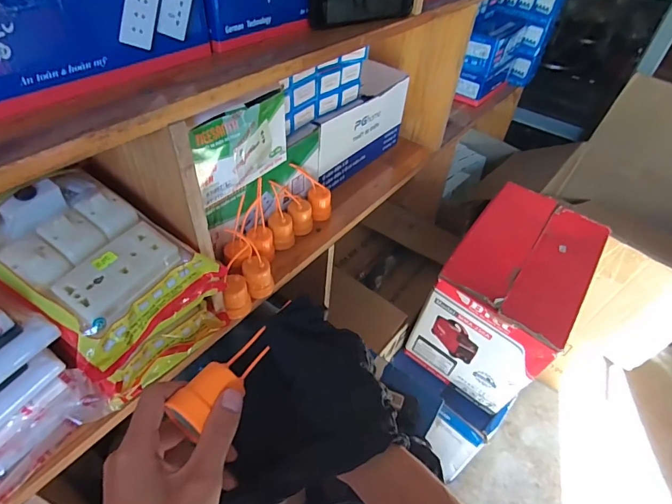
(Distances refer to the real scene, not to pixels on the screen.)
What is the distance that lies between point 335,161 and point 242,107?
305 millimetres

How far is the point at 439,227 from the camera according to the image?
1132 mm

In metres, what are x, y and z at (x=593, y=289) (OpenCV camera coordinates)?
(0.633, 0.091, 0.993)

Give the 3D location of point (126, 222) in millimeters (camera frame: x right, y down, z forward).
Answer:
(-214, -30, 409)

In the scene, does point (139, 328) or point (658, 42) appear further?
point (658, 42)

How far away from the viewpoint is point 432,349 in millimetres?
858

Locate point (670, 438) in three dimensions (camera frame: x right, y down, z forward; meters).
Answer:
(0.961, 0.535, 1.165)

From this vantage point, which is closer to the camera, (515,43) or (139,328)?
(139,328)

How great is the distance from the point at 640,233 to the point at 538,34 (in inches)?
24.68

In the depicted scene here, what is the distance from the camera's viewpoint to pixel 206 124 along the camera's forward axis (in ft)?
1.331

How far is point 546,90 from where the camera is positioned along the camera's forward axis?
1408mm

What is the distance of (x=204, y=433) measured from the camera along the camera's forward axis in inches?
10.87

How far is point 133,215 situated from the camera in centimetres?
41.6

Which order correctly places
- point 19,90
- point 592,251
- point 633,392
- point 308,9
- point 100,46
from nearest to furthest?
point 19,90, point 100,46, point 308,9, point 592,251, point 633,392

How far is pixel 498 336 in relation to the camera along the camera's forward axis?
706 millimetres

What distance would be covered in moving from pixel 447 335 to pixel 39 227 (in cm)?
67.7

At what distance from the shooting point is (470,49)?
101.0 centimetres

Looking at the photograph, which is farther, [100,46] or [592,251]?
[592,251]

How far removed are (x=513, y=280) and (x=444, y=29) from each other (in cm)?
47.9

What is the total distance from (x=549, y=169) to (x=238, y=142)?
1.169m

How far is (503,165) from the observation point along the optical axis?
1.393 m

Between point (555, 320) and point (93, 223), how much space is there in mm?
681

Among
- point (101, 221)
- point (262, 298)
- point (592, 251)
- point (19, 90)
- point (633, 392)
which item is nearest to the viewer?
point (19, 90)
